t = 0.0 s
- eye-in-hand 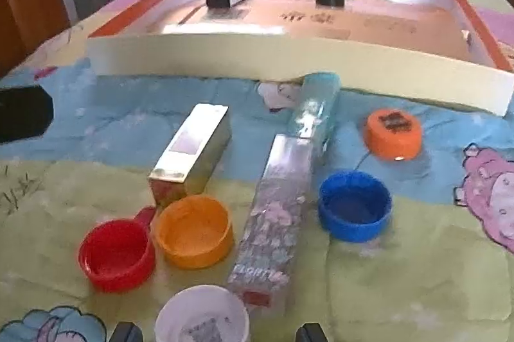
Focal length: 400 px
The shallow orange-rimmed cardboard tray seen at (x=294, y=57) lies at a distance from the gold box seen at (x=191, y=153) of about 105 mm.
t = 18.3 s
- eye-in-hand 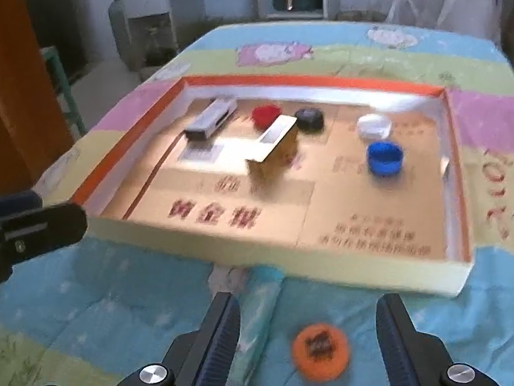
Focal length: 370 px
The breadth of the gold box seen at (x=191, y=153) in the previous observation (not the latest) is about 25 mm.
